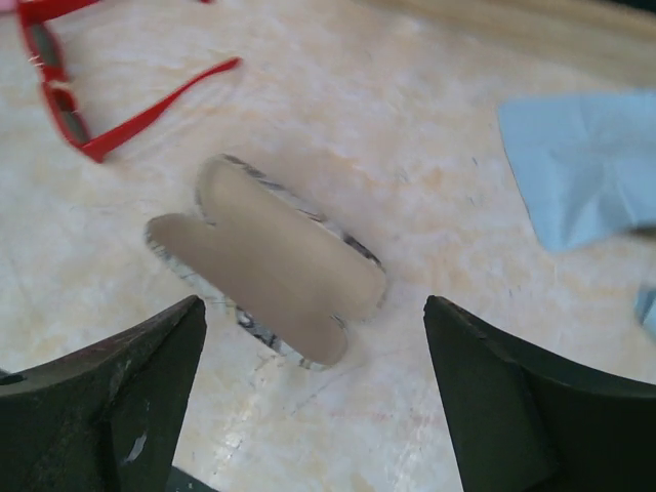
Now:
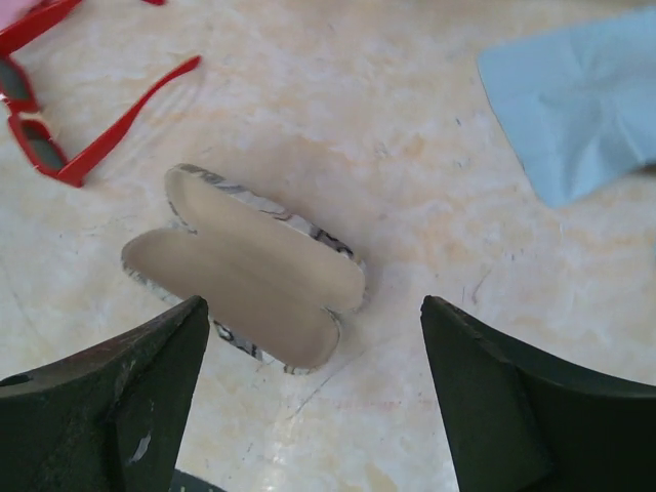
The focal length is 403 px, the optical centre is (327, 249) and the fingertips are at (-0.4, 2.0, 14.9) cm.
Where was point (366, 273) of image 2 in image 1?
[386, 283]
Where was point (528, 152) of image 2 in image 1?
[534, 198]
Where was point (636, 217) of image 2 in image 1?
[621, 272]
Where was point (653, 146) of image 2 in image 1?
[646, 212]
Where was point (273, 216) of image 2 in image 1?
[308, 216]
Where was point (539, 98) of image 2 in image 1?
[549, 153]
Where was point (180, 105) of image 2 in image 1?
[214, 100]
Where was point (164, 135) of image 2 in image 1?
[193, 127]
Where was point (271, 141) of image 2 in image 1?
[298, 150]
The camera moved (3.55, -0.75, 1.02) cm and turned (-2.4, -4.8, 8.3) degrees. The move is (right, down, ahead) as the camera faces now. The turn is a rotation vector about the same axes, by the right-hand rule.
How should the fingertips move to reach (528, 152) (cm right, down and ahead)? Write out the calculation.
Same point in image 1: (534, 198)
Lens distortion: small
Without the rotation = (534, 198) rotated by (2.4, 4.8, -8.3) degrees = (569, 144)
Parallax in x = 569 - 528 = 41 px
Pixels from centre = 569 - 327 = 242 px
Depth = (focal length * move right - pixels from centre * move ahead) / parallax = (403 * 3.55 - 242 * 1.02) / 41 = (1430.65 - 246.84) / 41 = 1183.81 / 41 = 28.9 cm
Right of the camera ~ 14.6 cm
Down from the camera ~ -7.0 cm
Offset = (right, down, depth) - fingertips = (14.6, -7.0, 28.9) - (-0.4, 2.0, 14.9) = (15.0, -9.0, 14.0) cm
Between the fingers? no
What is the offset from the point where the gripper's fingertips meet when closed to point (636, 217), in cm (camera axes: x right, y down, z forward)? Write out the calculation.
Same point in image 1: (621, 272)
Lens distortion: small
Without the rotation = (621, 272) rotated by (2.4, 4.8, -8.3) degrees = (675, 208)
Parallax in x = 675 - 636 = 39 px
Pixels from centre = 675 - 327 = 348 px
Depth = (focal length * move right - pixels from centre * move ahead) / parallax = (403 * 3.55 - 348 * 1.02) / 39 = (1430.65 - 354.96) / 39 = 1075.69 / 39 = 27.6 cm
Right of the camera ~ 21.4 cm
Down from the camera ~ -2.2 cm
Offset = (right, down, depth) - fingertips = (21.4, -2.2, 27.6) - (-0.4, 2.0, 14.9) = (21.8, -4.2, 12.7) cm
Between the fingers? no
